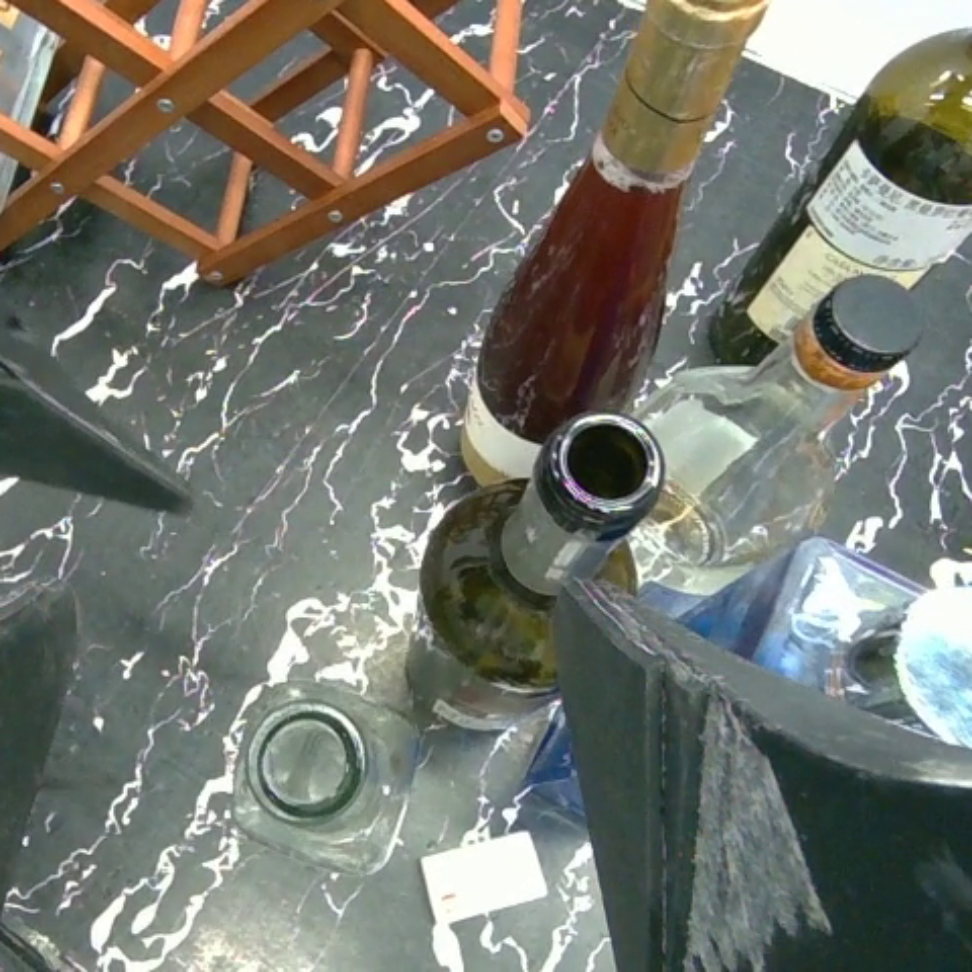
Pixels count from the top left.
### Which way would a fan aimed from the dark green bottle @ x=529, y=535 at the wine bottle @ x=942, y=142 push the air, left or right as seen by the camera?
right

### With respect to the dark green bottle @ x=529, y=535, does a leftward slide of the gripper in the camera image move it away from it or toward it?
away from it

### Which would a lidar pulse from the camera bounce back from sooner: the dark green bottle @ x=529, y=535 or the wine bottle @ x=942, y=142?
the dark green bottle

### If you stood opposite the camera facing the lens, which side is the wine bottle @ x=942, y=142 on, left or right?
left

